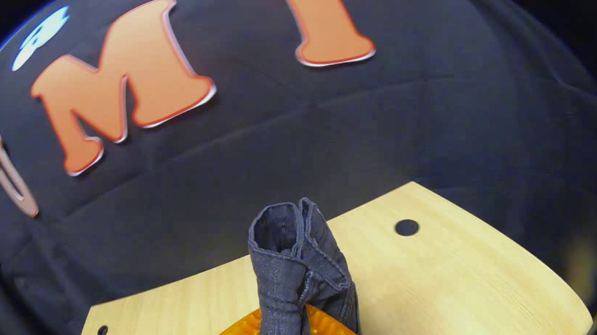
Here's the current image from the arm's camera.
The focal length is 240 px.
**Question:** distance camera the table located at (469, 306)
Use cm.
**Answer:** 19.9

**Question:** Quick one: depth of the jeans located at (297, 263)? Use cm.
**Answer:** 11.1

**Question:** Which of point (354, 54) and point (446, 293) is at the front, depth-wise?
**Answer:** point (446, 293)

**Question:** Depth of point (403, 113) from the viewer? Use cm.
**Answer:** 48.3

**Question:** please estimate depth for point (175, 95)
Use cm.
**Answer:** 34.8

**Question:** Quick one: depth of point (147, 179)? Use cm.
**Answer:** 38.8

